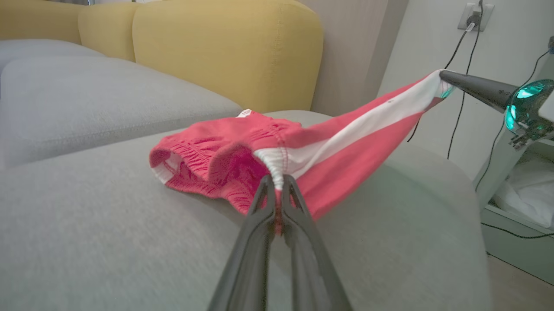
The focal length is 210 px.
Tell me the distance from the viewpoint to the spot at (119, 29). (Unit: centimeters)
126.6

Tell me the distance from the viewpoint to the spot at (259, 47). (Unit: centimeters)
67.4

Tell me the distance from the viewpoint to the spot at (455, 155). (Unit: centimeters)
90.5

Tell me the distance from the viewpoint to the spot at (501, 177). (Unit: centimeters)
66.2

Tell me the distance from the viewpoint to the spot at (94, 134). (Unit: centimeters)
41.2

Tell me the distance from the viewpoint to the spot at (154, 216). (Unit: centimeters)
18.0

